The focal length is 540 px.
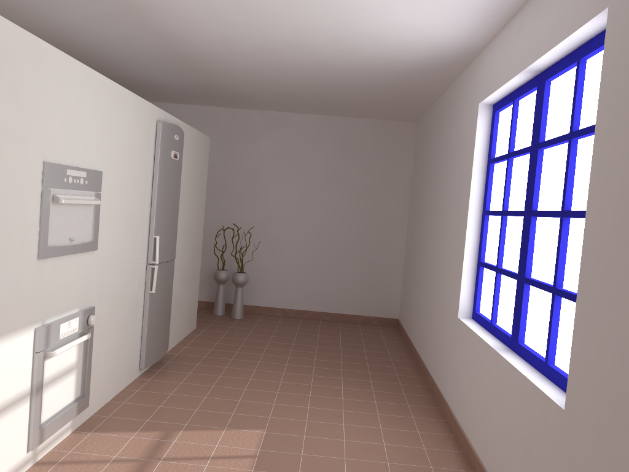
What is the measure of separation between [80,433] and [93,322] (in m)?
0.62

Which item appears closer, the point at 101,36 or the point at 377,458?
the point at 377,458

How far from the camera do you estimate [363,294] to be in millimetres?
6701

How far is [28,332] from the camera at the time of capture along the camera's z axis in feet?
8.23

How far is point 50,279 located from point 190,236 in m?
2.53

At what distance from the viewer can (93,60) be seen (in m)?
4.82

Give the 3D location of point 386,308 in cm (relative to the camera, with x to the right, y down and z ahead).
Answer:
(89, 90, 670)

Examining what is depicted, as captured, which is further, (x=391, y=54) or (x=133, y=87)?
(x=133, y=87)

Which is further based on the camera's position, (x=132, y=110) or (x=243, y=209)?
(x=243, y=209)

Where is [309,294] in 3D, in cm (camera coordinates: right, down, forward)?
(-6, 72, 673)

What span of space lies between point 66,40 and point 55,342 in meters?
2.63

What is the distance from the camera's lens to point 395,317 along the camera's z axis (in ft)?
22.0

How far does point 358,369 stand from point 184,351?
5.05ft

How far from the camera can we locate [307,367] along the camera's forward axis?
4654mm

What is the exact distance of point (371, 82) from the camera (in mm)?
4767

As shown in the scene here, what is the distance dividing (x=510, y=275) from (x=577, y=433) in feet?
4.00

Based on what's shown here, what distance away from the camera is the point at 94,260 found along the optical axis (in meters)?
3.14

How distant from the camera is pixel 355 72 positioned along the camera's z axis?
448 cm

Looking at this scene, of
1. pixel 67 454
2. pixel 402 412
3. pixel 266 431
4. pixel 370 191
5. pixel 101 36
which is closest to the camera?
pixel 67 454

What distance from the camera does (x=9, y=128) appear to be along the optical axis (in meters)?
2.23

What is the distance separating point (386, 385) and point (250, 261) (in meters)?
2.88

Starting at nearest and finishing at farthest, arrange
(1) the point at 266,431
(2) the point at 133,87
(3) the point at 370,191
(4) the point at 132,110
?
(1) the point at 266,431
(4) the point at 132,110
(2) the point at 133,87
(3) the point at 370,191

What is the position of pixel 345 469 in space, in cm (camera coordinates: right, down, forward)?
(16, 123, 288)
